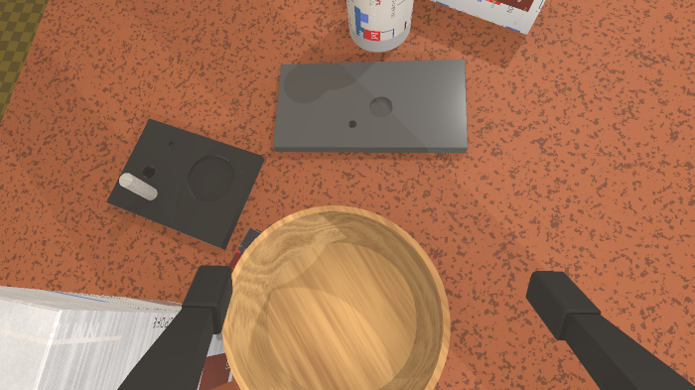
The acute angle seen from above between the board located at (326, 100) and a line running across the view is 3°.
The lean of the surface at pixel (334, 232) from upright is 12°.
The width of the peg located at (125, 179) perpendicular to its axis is 0.01m.
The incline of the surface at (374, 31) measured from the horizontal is 90°.
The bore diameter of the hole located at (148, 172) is 0.01m.
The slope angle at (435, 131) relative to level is 0°.
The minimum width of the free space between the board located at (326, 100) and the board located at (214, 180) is 0.01m.
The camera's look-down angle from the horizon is 73°.
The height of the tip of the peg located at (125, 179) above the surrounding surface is 0.04m.
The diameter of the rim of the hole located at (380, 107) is 0.02m.
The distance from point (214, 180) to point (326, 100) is 0.11m.
